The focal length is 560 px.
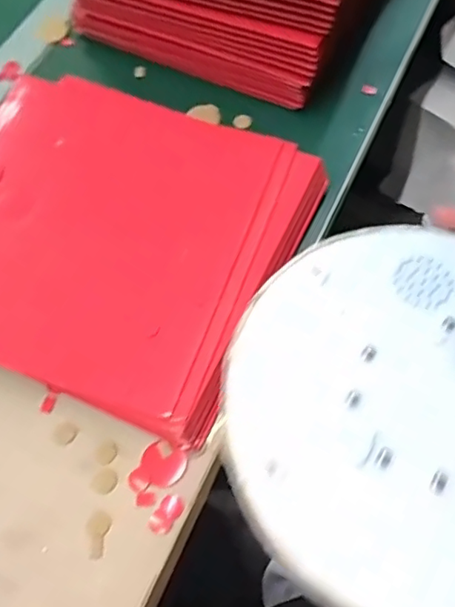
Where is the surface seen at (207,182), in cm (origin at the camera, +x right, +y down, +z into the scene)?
(-1.4, -9.0, 42.3)

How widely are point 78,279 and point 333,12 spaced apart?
266mm

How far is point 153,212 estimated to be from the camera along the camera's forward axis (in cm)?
41.7

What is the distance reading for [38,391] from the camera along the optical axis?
38.3cm

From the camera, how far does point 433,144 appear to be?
601mm

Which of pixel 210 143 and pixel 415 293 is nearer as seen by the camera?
pixel 415 293

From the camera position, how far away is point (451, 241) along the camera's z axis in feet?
1.060

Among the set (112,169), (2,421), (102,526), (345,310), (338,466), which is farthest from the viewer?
(112,169)

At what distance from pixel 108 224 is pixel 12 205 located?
7.1 centimetres

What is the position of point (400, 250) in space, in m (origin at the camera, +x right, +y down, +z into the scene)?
(0.102, -0.031, 0.322)

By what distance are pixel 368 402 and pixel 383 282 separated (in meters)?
0.074

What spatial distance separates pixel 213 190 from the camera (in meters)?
0.420

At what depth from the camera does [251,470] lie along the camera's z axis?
0.253 m

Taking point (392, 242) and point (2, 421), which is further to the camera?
point (2, 421)

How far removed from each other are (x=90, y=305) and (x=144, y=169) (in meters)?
0.115

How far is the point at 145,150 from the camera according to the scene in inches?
17.04

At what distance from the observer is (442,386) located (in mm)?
275

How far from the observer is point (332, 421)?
265mm

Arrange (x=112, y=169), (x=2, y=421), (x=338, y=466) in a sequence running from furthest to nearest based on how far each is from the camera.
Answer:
(x=112, y=169) → (x=2, y=421) → (x=338, y=466)

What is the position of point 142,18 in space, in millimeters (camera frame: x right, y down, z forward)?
(-69, -237, 480)

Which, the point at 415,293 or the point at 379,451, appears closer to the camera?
the point at 379,451

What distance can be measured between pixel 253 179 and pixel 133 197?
0.089m
